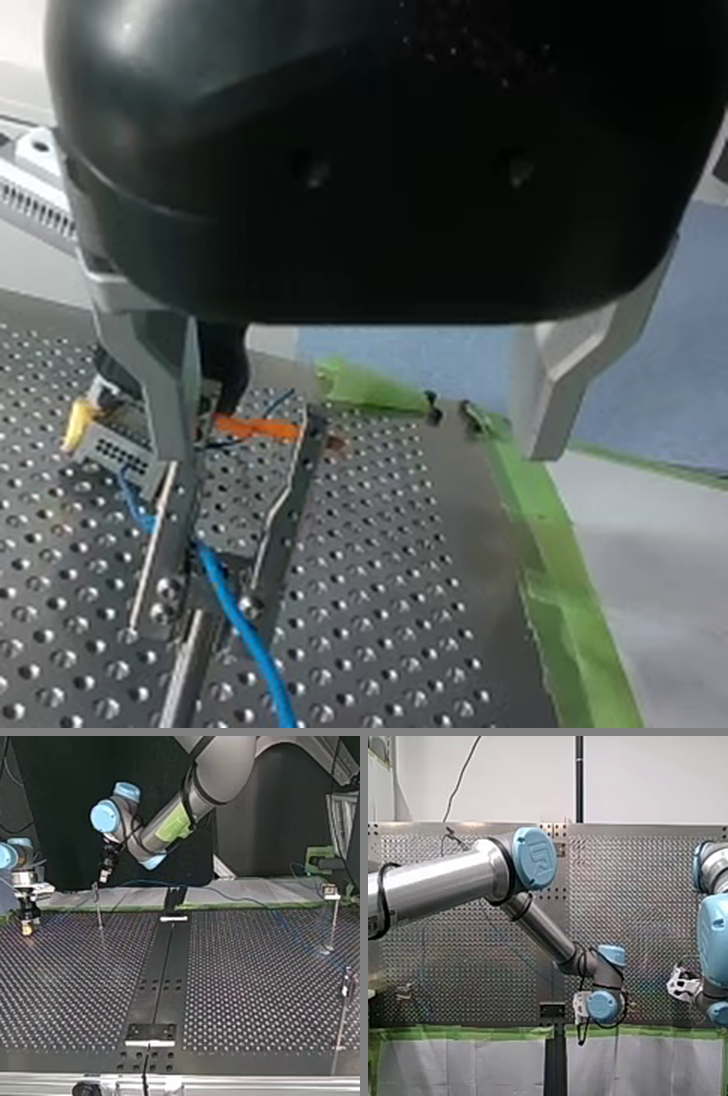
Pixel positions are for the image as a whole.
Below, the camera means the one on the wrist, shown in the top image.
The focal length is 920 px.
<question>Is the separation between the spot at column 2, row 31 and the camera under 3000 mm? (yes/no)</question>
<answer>Yes.</answer>
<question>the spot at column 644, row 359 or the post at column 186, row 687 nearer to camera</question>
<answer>The post at column 186, row 687.</answer>
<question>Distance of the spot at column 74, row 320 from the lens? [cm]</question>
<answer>63.3 cm.</answer>
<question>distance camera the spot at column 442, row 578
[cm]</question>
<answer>46.5 cm.</answer>
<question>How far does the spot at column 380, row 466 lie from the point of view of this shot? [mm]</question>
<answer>562 mm.</answer>
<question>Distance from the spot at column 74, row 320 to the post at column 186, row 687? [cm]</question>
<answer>46.1 cm.</answer>
